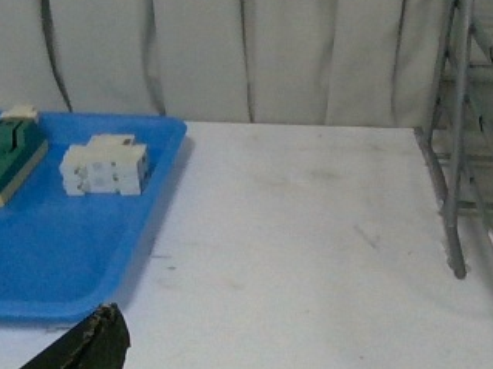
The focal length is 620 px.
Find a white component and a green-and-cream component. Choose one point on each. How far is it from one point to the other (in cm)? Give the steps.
White component: pixel (105, 167), depth ≈ 61.8 cm
Green-and-cream component: pixel (2, 156), depth ≈ 63.9 cm
Difference in the image plane ≈ 11.6 cm
Depth difference = 63.9 - 61.8 = 2.1 cm
Distance = sqrt(difference in the image plane^2 + depth difference^2) = sqrt(11.6^2 + 2.1^2) = 11.8 cm
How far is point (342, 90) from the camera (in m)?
0.729
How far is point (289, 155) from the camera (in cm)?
70.6
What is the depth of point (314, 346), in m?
0.449
